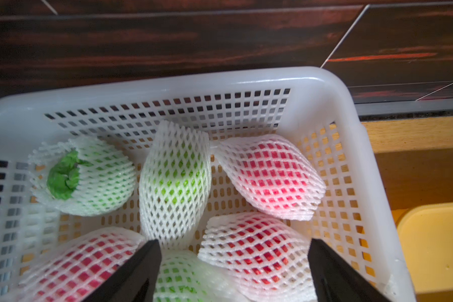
Seen from the wrist camera, the white basket near (244, 78) sits off the gripper axis vertically, at seven centimetres up.
With the gripper as reference, the white basket near (244, 78) sits to the right.
The gripper's remaining advance to be level with the white basket near (244, 78) is eleven centimetres.
